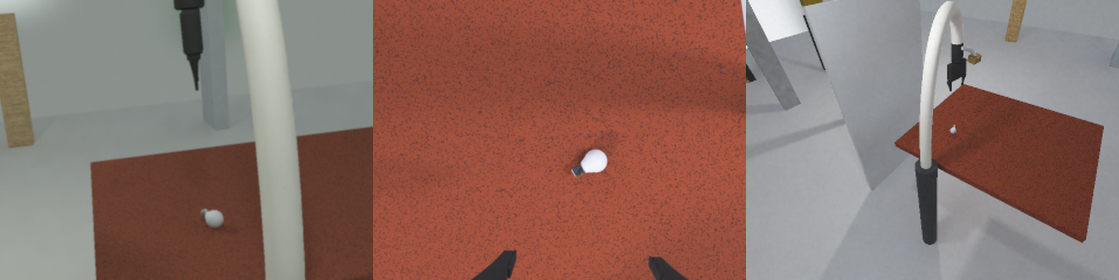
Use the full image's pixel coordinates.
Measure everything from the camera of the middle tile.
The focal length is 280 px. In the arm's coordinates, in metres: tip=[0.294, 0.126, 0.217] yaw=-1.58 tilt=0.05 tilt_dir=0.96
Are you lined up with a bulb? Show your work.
Bulb: pixel (591, 163)
Going straight down, the gripper lands at: (579, 171)
Error right in the picture ~ 0.013 m
Error up in the picture ~ 0.011 m
Picture right, in the arm's axes = (cos(yaw), sin(yaw)) = (cos(-1.58), sin(-1.58)) = (-0.009, -1.000)
Picture up, in the arm's axes = (-sin(yaw), cos(yaw)) = (1.000, -0.009)
Move = error right * picture right + error up * picture up = 0.013 * (-0.009, -1.000) + 0.011 * (1.000, -0.009) = (0.011, -0.013) m
Goal = tip + move = (0.294, 0.126) + (0.011, -0.013) = (0.305, 0.113) m
Length of the move = sqrt(0.011**2 + (-0.013)**2) = 0.017 m
Lined up (within 0.02 m)? 0.017 < 0.02, so yes
